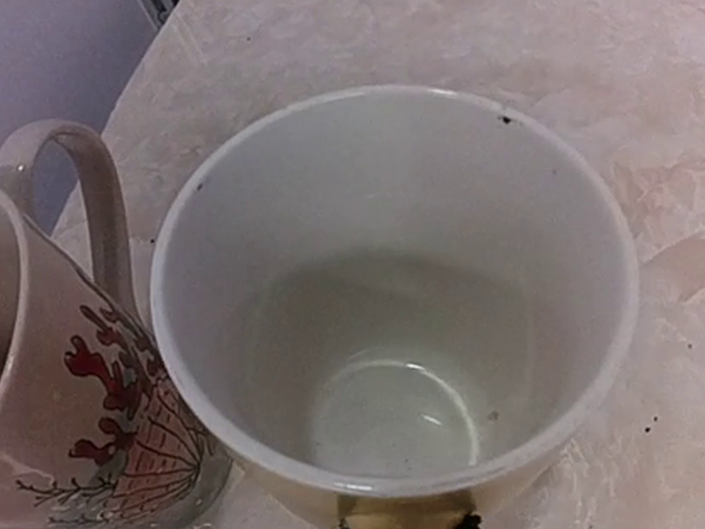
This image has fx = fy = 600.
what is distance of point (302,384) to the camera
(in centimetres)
14.6 cm
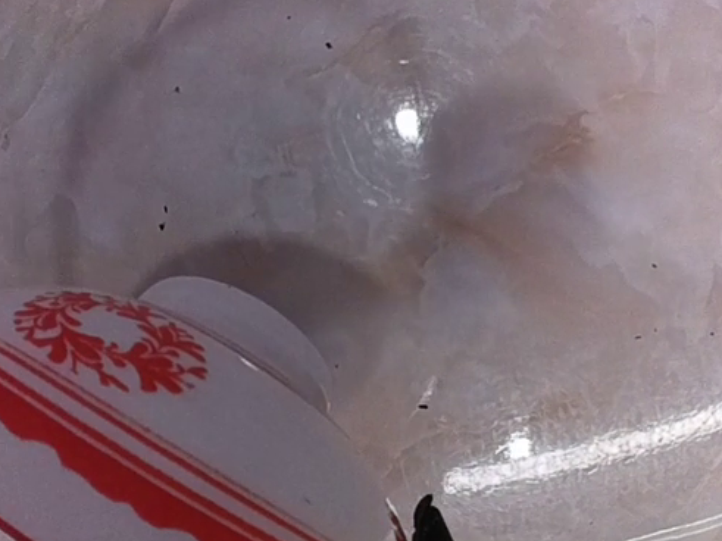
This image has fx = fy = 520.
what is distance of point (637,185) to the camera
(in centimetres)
11.7 cm
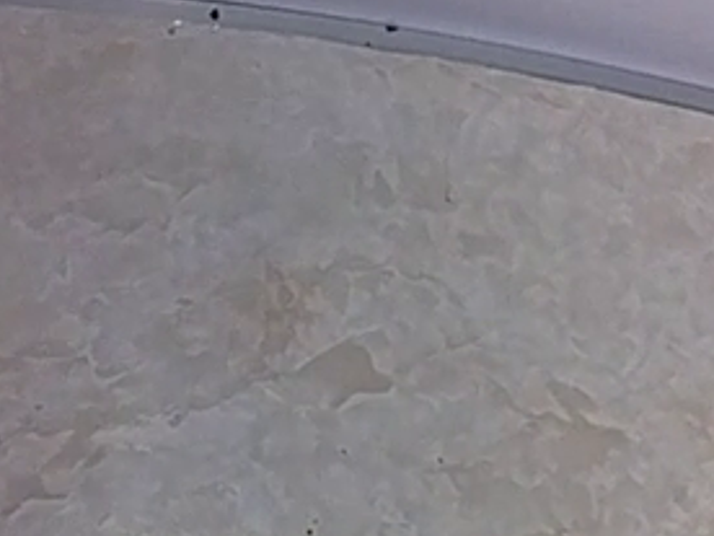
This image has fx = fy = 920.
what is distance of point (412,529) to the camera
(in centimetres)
38.1 cm
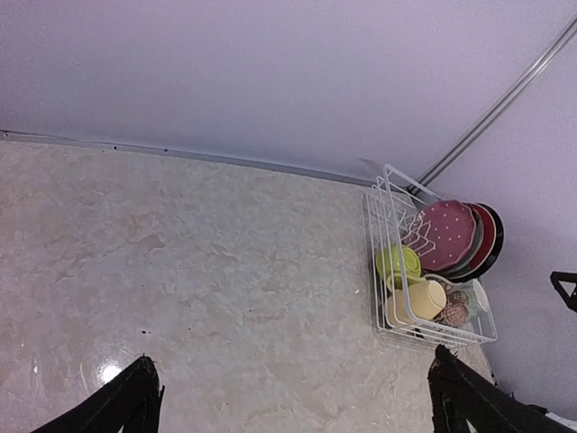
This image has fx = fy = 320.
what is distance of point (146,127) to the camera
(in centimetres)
54.7 cm
